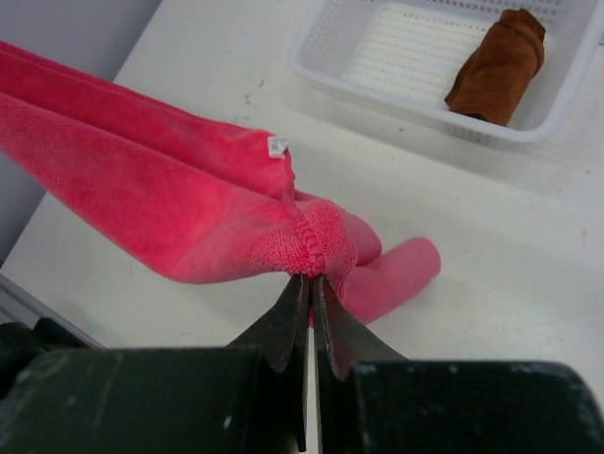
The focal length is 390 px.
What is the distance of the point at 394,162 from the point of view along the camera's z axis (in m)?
0.56

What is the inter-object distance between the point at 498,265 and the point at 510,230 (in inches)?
1.90

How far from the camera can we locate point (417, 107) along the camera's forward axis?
458 mm

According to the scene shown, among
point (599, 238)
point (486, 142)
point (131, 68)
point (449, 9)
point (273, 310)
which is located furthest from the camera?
point (131, 68)

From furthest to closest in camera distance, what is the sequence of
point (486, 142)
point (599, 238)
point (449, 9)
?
point (449, 9) → point (486, 142) → point (599, 238)

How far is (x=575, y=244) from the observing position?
0.46 metres

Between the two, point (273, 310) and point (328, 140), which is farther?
point (328, 140)

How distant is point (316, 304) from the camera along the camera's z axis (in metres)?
0.11

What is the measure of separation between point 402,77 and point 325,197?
220mm

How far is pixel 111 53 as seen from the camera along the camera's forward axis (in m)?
0.78

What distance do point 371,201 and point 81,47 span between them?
61.1cm

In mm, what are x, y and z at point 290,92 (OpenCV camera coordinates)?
(-18, -222, 640)

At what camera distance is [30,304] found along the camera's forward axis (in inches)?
26.14

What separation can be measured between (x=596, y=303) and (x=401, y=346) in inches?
9.20

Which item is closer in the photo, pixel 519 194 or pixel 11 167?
pixel 519 194

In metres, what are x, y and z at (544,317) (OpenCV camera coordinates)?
(0.292, 0.109, 0.450)

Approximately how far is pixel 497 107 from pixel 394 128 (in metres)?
0.15

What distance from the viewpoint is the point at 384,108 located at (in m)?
0.56

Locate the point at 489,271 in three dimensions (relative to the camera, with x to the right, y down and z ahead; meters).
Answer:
(0.238, 0.056, 0.481)

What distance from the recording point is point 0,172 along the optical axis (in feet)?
2.25

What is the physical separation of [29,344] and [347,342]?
1.874 feet

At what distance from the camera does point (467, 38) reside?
0.57m

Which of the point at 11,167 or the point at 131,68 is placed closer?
the point at 11,167
